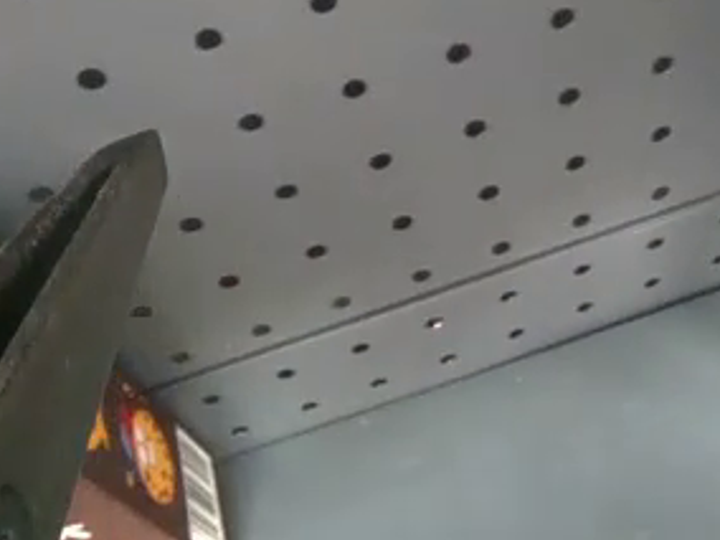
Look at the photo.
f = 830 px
(1) Figure out whether the spot at pixel [612, 518] or the spot at pixel [541, 16] is nearer the camera. Answer in a sentence.
Solution: Comparing the spot at pixel [541, 16] with the spot at pixel [612, 518], the nearer to the camera is the spot at pixel [541, 16].
(2) Camera distance of the spot at pixel [652, 51]? Round it. Answer in a sentence.
Solution: Relative to the camera, the spot at pixel [652, 51] sits at a depth of 20 centimetres.
(3) What's the z-distance of the spot at pixel [188, 259] from the camera? Round it. Answer in a sentence.
Solution: Seen from the camera, the spot at pixel [188, 259] lies at a depth of 22 centimetres.
(4) What depth would a depth sensor at the camera report for the spot at pixel [391, 429]? Round it. Answer in a sentence.
Solution: The spot at pixel [391, 429] is at a depth of 29 centimetres.
(5) The spot at pixel [188, 477] or the spot at pixel [703, 72], farther from camera? Answer in a sentence.
Solution: In this photo, of the spot at pixel [188, 477] and the spot at pixel [703, 72], the more distant one is the spot at pixel [188, 477].
